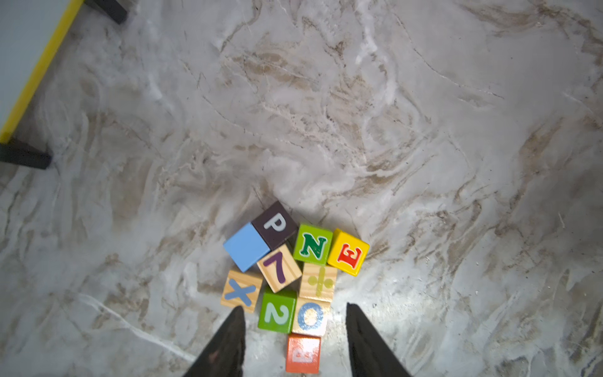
Prompt: Should the gripper translate right or left in the image frame to decrease separation from the block at pixel (246, 246)?
a: left
b: right
Response: a

Prompt: which way from the cube at pixel (277, 313) is the gripper in the image, left or right?
a: left
b: right
Response: b

Prompt: When the block at pixel (246, 246) is moved to the cube at pixel (277, 313), is the motion up or down in the image?
a: up
b: down
Response: b

Prompt: Is 3.5 cm of forward travel enough to carry the fingertips beyond the point where they line up with the cube at pixel (277, 313)?
a: No
b: Yes
Response: a

